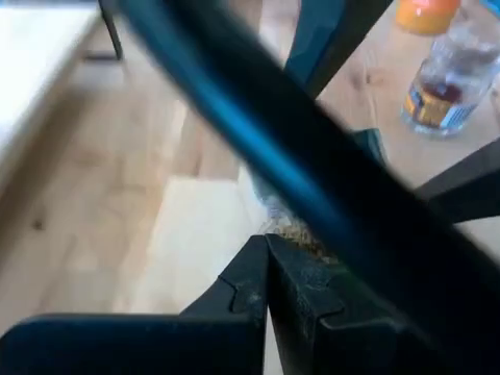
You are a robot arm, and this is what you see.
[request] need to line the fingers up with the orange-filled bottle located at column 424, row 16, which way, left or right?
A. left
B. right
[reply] B
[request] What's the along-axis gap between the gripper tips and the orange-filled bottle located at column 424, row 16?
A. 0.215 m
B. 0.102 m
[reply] A
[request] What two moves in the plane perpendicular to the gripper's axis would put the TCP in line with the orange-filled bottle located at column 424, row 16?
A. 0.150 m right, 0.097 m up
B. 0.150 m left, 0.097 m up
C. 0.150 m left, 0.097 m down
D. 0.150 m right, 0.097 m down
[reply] A
